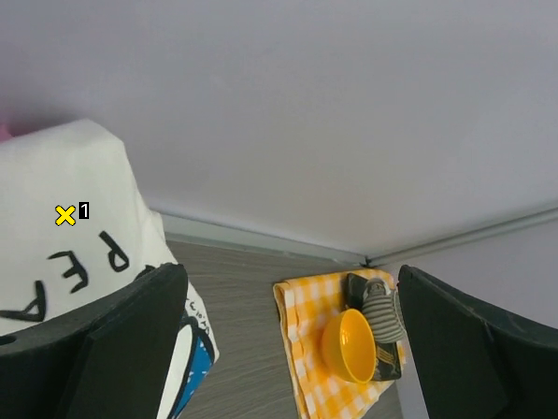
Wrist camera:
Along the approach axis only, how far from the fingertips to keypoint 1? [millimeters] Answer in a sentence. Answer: Keypoint 1 is 55 millimetres ahead.
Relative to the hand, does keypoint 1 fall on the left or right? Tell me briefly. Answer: Easy: left.
